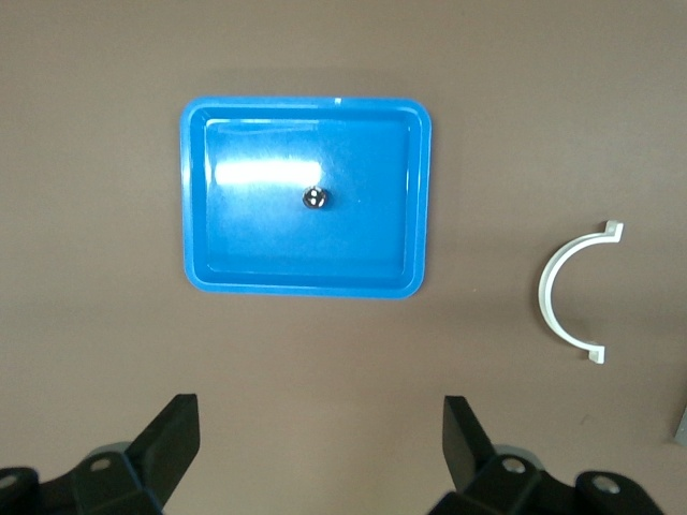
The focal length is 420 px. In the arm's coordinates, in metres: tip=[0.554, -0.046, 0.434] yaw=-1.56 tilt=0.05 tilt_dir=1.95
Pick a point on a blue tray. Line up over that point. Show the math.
Blue tray: pixel (304, 195)
Where the gripper would land: (354, 272)
Error right in the image ≈ -0.061 m
Error up in the image ≈ 0.109 m
Image right, in the arm's axes = (cos(yaw), sin(yaw)) = (cos(-1.56), sin(-1.56)) = (0.011, -1.000)
Image up, in the arm's axes = (-sin(yaw), cos(yaw)) = (1.000, 0.011)
Move = error right × image right + error up × image up = -0.061 × (0.011, -1.000) + 0.109 × (1.000, 0.011) = (0.108, 0.062) m
Target = tip + move = (0.554, -0.046) + (0.108, 0.062) = (0.662, 0.016) m
Length of the move = √(0.108² + 0.062²) = 0.125 m
Lined up already (within 0.02 m)? 0.125 ≥ 0.02, so no
